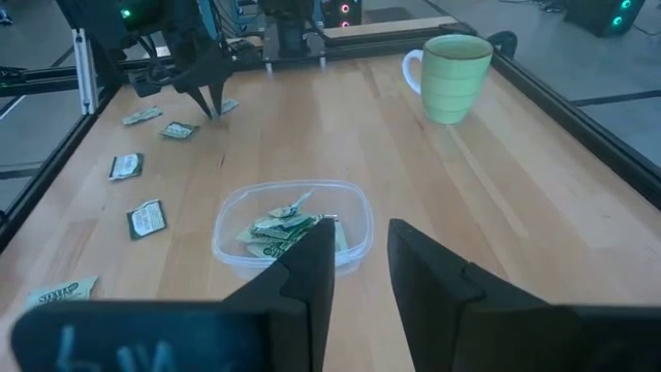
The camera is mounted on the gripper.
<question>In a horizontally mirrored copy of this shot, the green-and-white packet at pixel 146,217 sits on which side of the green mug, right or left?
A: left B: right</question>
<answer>B</answer>
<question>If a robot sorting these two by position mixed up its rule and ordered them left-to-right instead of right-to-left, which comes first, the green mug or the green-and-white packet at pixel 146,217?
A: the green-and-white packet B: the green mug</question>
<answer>A</answer>
